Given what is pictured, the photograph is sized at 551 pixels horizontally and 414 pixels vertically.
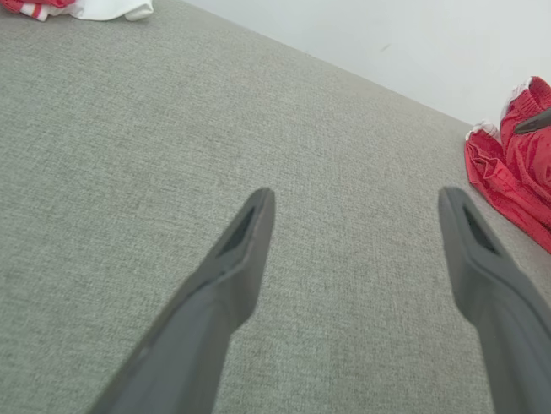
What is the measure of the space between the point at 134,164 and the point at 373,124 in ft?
0.663

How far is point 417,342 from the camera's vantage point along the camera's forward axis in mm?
215

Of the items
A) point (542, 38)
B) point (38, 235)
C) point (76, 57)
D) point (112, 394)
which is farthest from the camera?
point (542, 38)

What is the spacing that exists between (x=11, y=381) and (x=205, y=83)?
0.209 metres

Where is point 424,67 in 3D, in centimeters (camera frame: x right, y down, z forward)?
(25.7, -24.4, 67.7)

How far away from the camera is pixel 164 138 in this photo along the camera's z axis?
0.248 meters

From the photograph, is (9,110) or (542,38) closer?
(9,110)

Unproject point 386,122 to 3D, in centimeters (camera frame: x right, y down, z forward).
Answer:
(10.0, -7.6, 36.1)

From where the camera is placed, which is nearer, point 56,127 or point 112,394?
point 112,394

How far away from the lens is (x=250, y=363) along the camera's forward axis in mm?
186

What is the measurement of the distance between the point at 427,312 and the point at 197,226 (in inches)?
5.23

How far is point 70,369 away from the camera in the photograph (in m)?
0.166

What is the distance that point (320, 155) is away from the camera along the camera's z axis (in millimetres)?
286

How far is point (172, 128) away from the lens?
25.5 centimetres

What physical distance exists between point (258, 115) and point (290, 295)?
5.48 inches

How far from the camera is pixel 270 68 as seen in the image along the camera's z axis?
0.361 metres

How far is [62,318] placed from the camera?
175mm

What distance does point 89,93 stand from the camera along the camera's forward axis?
25.3 centimetres

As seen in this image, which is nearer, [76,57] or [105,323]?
[105,323]

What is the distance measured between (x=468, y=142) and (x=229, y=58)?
0.233m

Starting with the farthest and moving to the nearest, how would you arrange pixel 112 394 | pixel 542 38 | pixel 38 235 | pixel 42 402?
pixel 542 38 → pixel 38 235 → pixel 42 402 → pixel 112 394

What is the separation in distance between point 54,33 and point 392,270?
0.865ft

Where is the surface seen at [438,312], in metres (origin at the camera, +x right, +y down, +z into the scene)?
(0.092, 0.060, 0.232)
